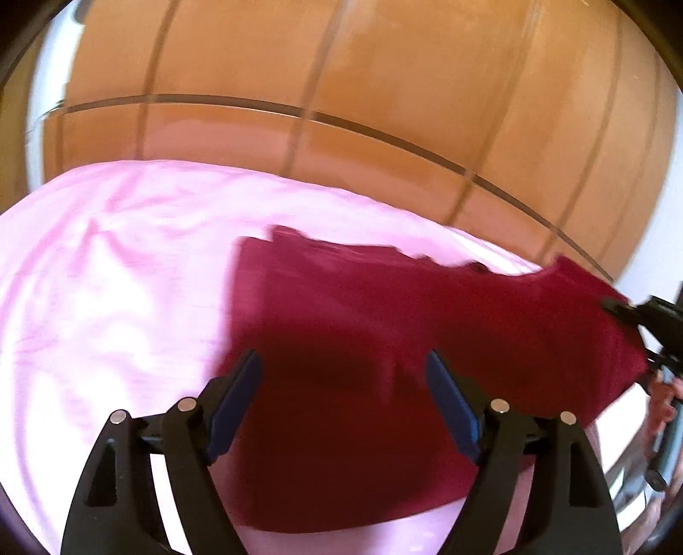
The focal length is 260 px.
Estimate the distance that separates point (x=183, y=215) and point (x=498, y=233). [inches] 28.9 inches.
Could you estimate how much farther point (x=301, y=62) is from the camera than point (x=182, y=203)? [inches] 2.9 inches.
Which of these is closer to the viewer: point (x=498, y=233) or point (x=153, y=217)? Point (x=153, y=217).
Say the depth of point (x=471, y=452). [inches] 2.5 inches.
Answer this for the image: point (x=360, y=138) closer to the camera than point (x=183, y=215)? No.
